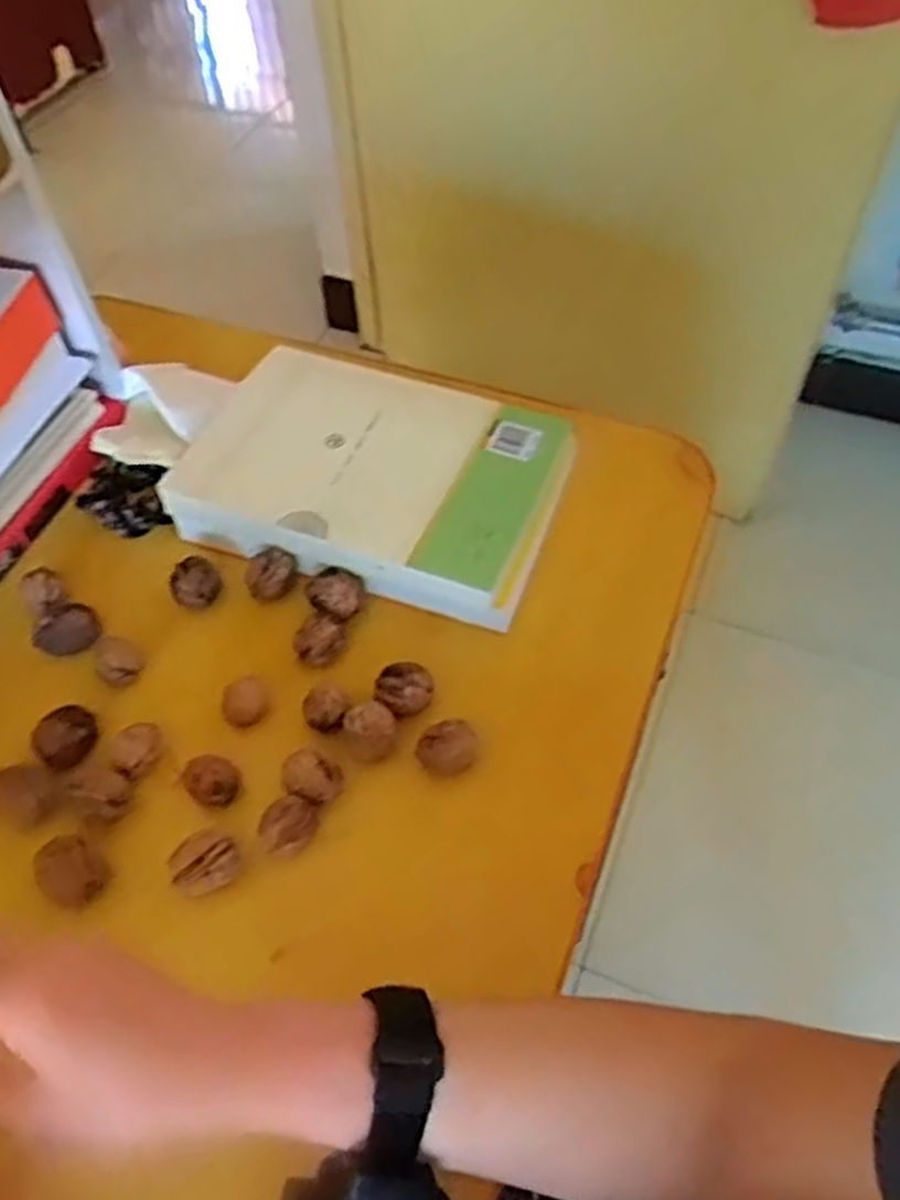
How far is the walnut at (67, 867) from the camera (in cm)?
46.8
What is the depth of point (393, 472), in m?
0.589
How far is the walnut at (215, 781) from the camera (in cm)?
49.5
